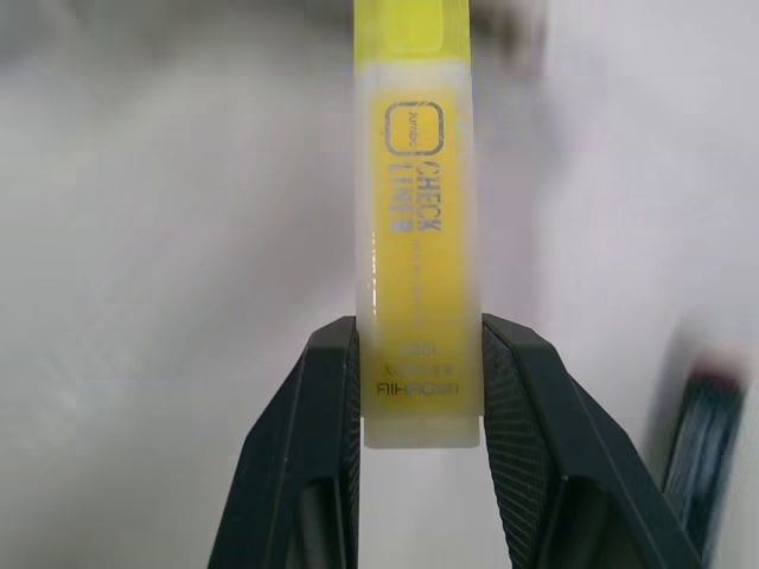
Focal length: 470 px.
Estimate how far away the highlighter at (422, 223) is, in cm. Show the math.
Actual span: about 2.3 cm
Edge pixels: (356, 226), (475, 221)
Apparent span = sqrt((475 - 356)^2 + (226 - 221)^2) = 119 px
Distance = focal length * actual span / apparent span = 470 * 2.3 / 119 = 9.1 cm
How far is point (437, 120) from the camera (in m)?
0.093
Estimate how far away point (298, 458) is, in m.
0.061
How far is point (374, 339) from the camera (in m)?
0.089
